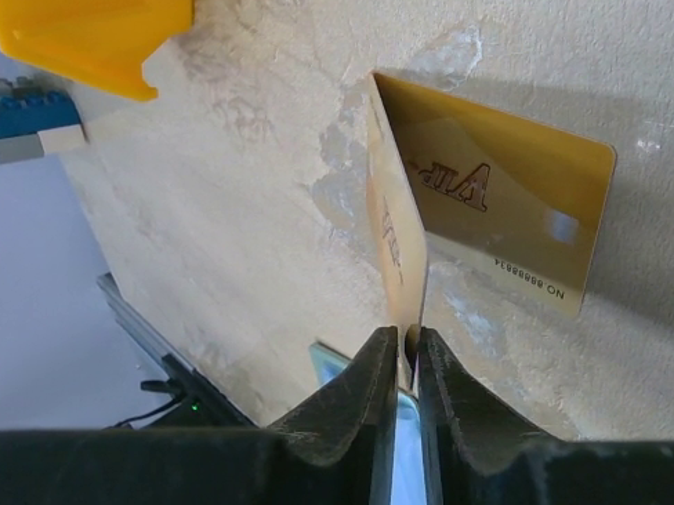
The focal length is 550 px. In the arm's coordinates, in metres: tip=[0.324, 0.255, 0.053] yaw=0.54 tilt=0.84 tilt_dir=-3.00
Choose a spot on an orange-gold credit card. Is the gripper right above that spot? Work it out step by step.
Orange-gold credit card: at (397, 209)
Going straight down, the gripper lands at: (496, 279)
Offset right in the image ≈ -0.017 m
Offset up in the image ≈ 0.028 m
Image right, in the arm's axes = (cos(yaw), sin(yaw)) = (cos(0.54), sin(0.54)) = (0.858, 0.514)
Image up, in the arm's axes = (-sin(yaw), cos(yaw)) = (-0.514, 0.858)
Move = offset right × image right + offset up × image up = -0.017 × (0.858, 0.514) + 0.028 × (-0.514, 0.858) = (-0.029, 0.015) m
Goal = tip + move = (0.324, 0.255) + (-0.029, 0.015) = (0.295, 0.270) m
Distance to move = √((-0.029)² + 0.015²) = 0.033 m
Lined up (within 0.02 m)? 0.033 ≥ 0.02, so no
